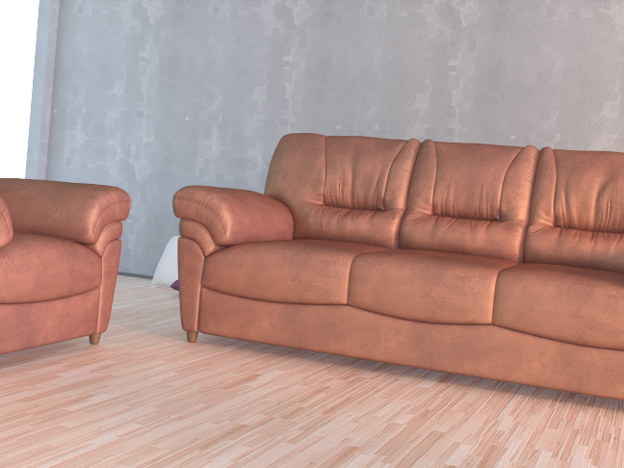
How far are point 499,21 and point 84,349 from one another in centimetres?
293

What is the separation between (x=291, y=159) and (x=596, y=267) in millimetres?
1526

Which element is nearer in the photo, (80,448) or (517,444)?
(80,448)

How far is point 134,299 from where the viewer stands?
15.4 ft

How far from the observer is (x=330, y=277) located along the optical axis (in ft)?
10.8

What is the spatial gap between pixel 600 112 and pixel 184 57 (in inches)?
103

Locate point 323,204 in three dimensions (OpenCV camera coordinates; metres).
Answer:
(0.05, -0.14, 4.11)

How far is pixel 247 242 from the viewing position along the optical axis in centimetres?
364

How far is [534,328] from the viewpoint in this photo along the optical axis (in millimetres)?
3017

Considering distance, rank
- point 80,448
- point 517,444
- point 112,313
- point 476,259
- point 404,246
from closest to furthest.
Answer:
1. point 80,448
2. point 517,444
3. point 476,259
4. point 404,246
5. point 112,313

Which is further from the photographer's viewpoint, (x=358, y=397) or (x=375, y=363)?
(x=375, y=363)

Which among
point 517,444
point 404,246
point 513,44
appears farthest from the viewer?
point 513,44

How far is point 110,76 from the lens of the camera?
5.76 metres

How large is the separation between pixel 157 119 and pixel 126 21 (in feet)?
2.33

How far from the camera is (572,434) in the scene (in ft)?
8.59

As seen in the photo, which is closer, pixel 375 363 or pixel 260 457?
pixel 260 457

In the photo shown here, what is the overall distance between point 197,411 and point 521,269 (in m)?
1.33

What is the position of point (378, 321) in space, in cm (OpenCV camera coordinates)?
(25, 33, 325)

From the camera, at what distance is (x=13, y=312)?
289 cm

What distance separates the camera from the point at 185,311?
3.56m

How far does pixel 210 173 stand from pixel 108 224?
2.17 m

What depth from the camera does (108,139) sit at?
5.78 m

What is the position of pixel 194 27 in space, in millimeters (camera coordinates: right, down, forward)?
(-764, -1339, 5515)
